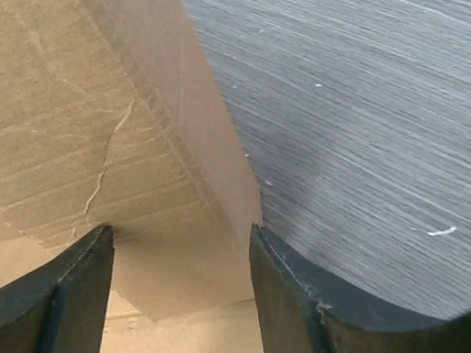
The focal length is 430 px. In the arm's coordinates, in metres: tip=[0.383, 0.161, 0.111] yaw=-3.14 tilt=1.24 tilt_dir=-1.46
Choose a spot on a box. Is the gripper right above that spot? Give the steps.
Box: at (30, 98)
Where the gripper would land: (177, 232)
Offset right in the picture ≈ -0.016 m
Offset up in the picture ≈ 0.019 m
Picture right, in the arm's axes = (cos(yaw), sin(yaw)) = (cos(-3.14), sin(-3.14)) = (-1.000, -0.002)
Picture up, in the arm's axes = (-sin(yaw), cos(yaw)) = (0.002, -1.000)
Move = offset right * picture right + offset up * picture up = -0.016 * (-1.000, -0.002) + 0.019 * (0.002, -1.000) = (0.016, -0.019) m
Target = tip + move = (0.383, 0.161) + (0.016, -0.019) = (0.399, 0.142) m
Distance to move = sqrt(0.016^2 + (-0.019)^2) = 0.025 m
Lined up (within 0.02 m)? 0.025 >= 0.02, so no
